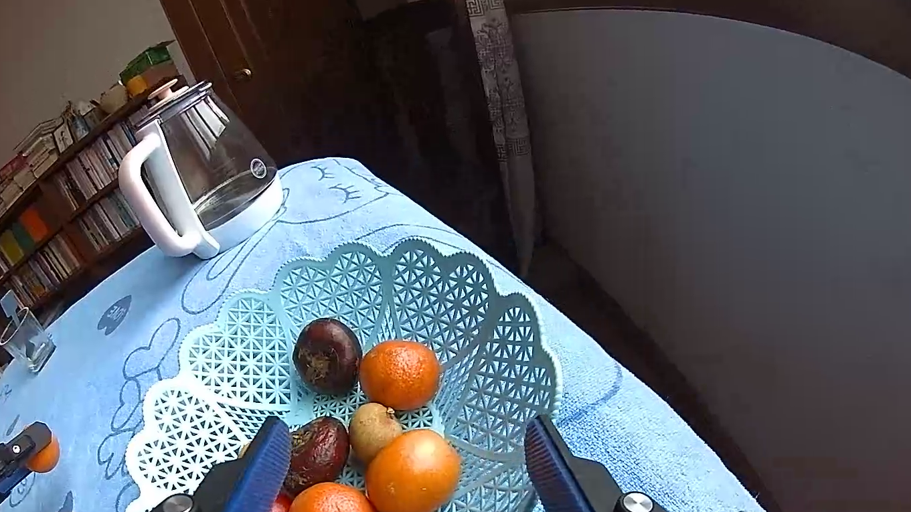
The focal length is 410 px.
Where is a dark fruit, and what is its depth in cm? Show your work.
Position in the image: (328, 351)
Edge pixels: (319, 391), (334, 319)
Span in the image = sqrt((334 - 319)^2 + (391 - 319)^2) = 74 px
Physical span: about 4.1 cm
Depth = focal length * physical span / span in the image = 410 * 4.1 / 74 = 22.7 cm
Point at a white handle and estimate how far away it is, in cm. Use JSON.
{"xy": [175, 242], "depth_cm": 37.0}
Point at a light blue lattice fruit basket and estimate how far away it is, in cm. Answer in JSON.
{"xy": [421, 294], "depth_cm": 22.6}
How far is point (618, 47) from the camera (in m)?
0.53
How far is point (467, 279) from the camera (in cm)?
20.2
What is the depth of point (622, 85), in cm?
57.4
